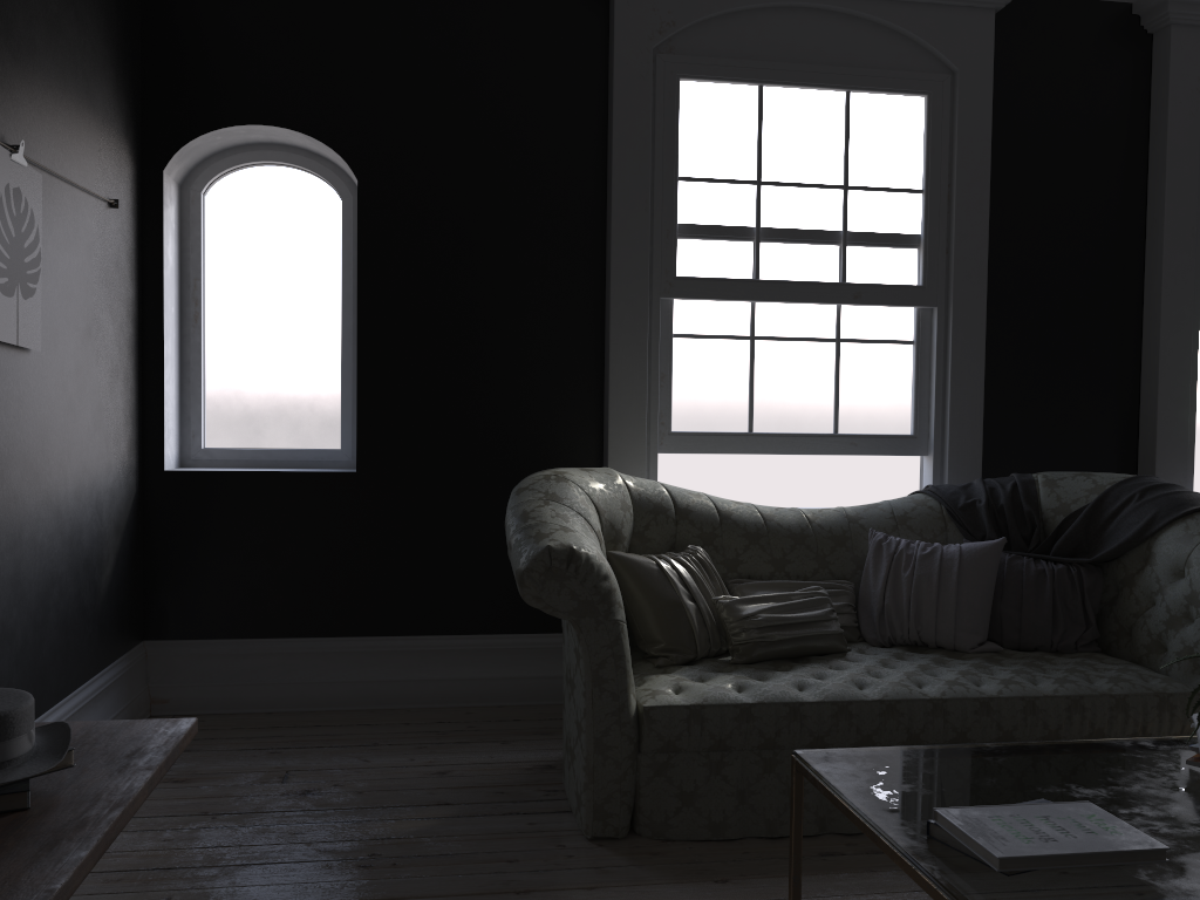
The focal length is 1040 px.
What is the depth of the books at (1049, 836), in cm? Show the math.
Opposite edges: (930, 821), (1166, 849)
Actual size ≈ 41.1 cm
Size in pixels = sqrt((1166 - 930)^2 + (849 - 821)^2) = 238 px
Depth = focal length * actual size / size in pixels = 1040 * 41.1 / 238 = 179.6 cm
